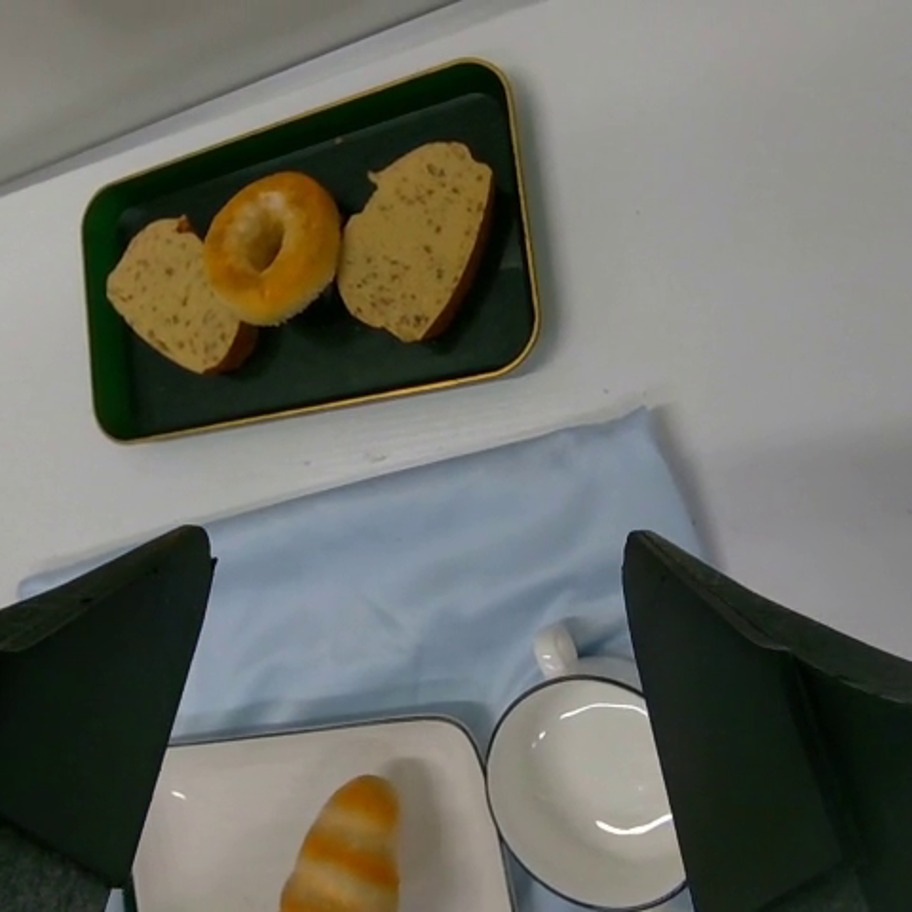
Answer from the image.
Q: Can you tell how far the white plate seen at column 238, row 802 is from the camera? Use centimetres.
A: Around 45.3 cm
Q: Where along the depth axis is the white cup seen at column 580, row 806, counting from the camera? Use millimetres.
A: Around 379 mm
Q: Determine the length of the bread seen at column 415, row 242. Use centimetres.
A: Around 10.8 cm
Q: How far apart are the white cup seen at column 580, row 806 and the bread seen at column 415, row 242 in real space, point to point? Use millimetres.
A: Around 310 mm
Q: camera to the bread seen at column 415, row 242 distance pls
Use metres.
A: Around 0.410 m
